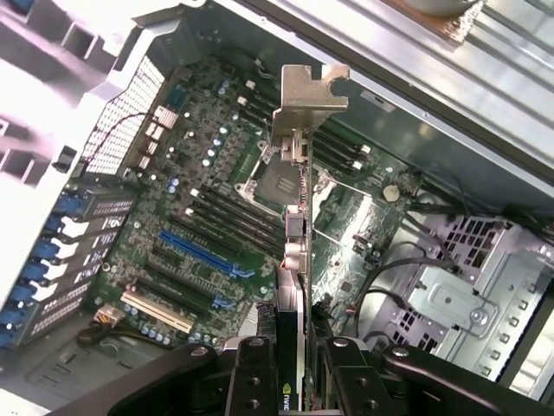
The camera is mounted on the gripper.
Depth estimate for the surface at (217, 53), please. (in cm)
36.2 centimeters
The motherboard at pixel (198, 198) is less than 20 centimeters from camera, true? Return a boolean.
false
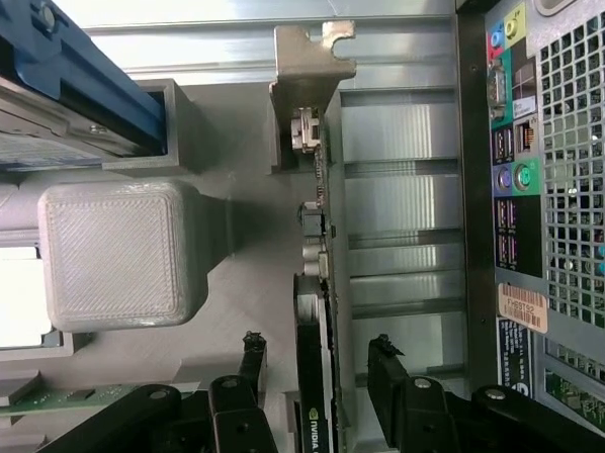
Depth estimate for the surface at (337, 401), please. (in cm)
14.6 centimeters
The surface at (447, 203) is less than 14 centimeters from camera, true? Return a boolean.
false
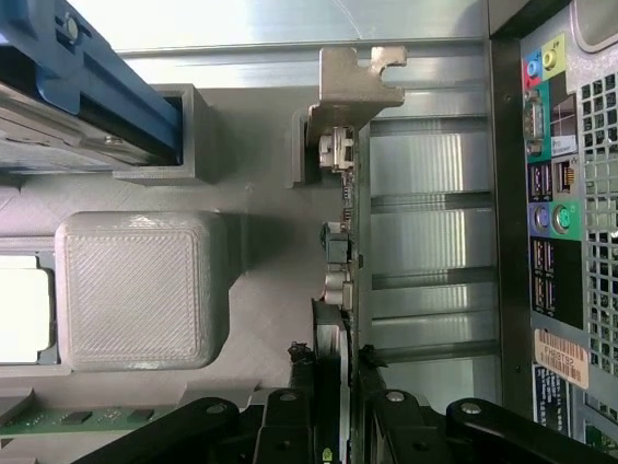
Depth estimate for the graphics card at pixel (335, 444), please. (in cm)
13.5 centimeters
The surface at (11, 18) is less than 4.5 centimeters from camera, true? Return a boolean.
false
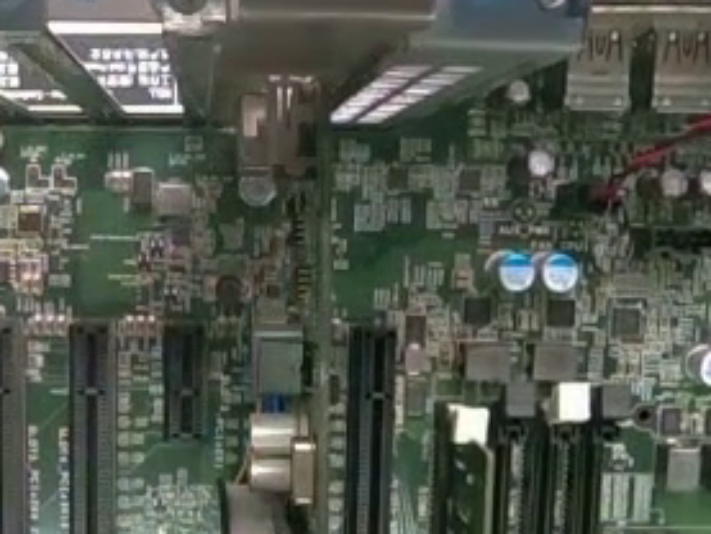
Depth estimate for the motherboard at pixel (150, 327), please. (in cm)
22.0 centimeters
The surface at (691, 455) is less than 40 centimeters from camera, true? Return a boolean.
true
